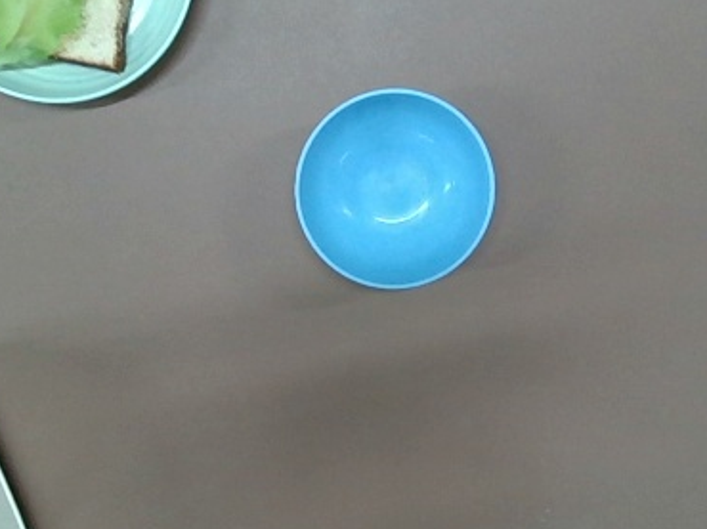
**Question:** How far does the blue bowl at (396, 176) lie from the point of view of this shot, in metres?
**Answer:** 0.540 metres

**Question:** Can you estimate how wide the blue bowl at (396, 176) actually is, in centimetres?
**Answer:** 13.6 centimetres

